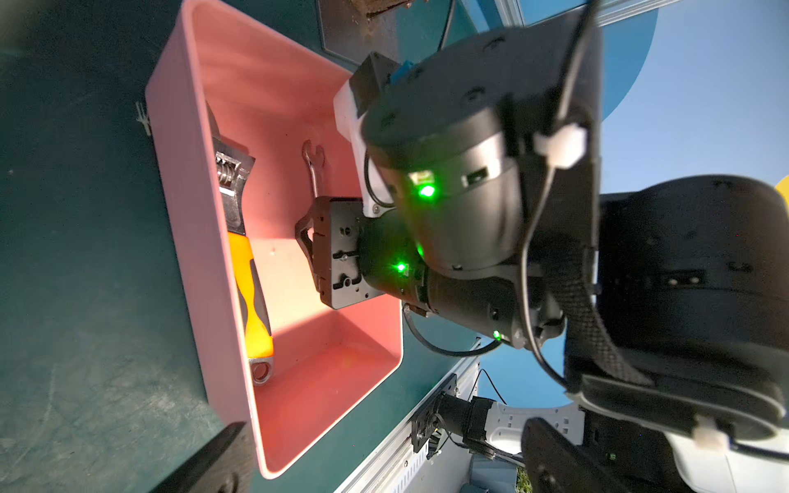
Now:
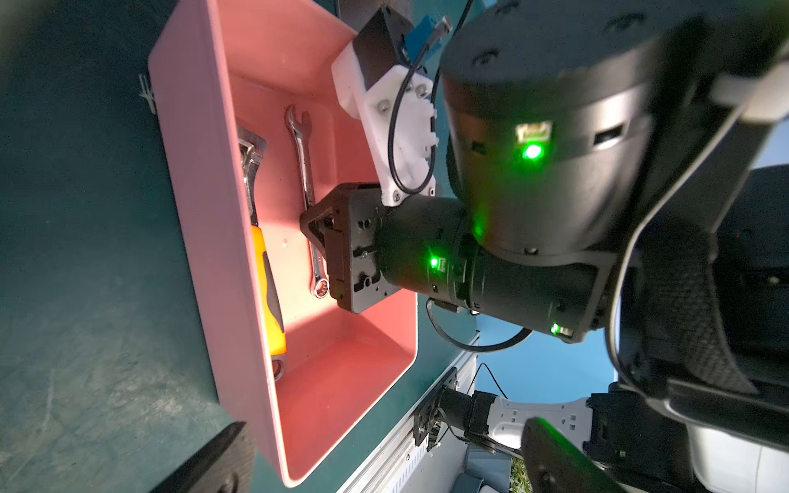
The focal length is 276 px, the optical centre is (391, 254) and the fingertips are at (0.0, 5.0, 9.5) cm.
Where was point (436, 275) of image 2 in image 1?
[402, 279]
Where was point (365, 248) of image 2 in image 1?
[346, 252]
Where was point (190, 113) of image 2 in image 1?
[178, 134]
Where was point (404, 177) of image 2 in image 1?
[382, 193]
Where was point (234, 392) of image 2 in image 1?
[220, 390]
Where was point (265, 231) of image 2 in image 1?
[252, 241]
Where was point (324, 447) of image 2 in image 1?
[305, 443]
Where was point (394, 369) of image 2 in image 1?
[380, 371]
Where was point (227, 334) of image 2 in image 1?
[212, 332]
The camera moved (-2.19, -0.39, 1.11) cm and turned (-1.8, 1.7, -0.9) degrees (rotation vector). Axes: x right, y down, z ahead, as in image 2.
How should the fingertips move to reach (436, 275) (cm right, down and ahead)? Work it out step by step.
Same point in image 1: (402, 279)
Lens distortion: small
Corrected for the turn = (402, 279) rotated by (1.8, -1.7, 0.9) degrees = (393, 270)
Parallax in x = 393 - 436 = -43 px
Pixels from centre = 393 - 391 = 2 px
Depth = (focal length × move right - pixels from centre × move ahead) / parallax = (276 × (-2.19) - 2 × 1.11) / (-43) = (-604.44 - 2.22) / (-43) = -606.66 / (-43) = 14.1 cm
Right of the camera = (x - centre x) × depth / focal length = (436 - 391) × 14.1 / 276 = 2.3 cm
Down from the camera = (y - centre y) × depth / focal length = (275 - 254) × 14.1 / 276 = 1.1 cm
From the fingertips = (right, down, depth) - fingertips = (2.3, 1.1, 14.1) - (0.0, 5.0, 9.5) = (2.3, -3.9, 4.6) cm
If I closed now, would that point be between the fingertips? no
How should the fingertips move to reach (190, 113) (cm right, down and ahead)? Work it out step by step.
Same point in image 1: (178, 134)
Lens distortion: small
Corrected for the turn = (178, 134) rotated by (1.8, -1.7, 0.9) degrees = (163, 117)
Parallax in x = 163 - 190 = -27 px
Pixels from centre = 163 - 391 = -228 px
Depth = (focal length × move right - pixels from centre × move ahead) / parallax = (276 × (-2.19) - (-228) × 1.11) / (-27) = (-604.44 - (-253.08)) / (-27) = -351.36 / (-27) = 13.0 cm
Right of the camera ≈ -9.5 cm
Down from the camera ≈ -6.3 cm
From the fingertips = (right, down, depth) - fingertips = (-9.5, -6.3, 13.0) - (0.0, 5.0, 9.5) = (-9.5, -11.3, 3.5) cm
If I closed now, would that point be between the fingertips? no
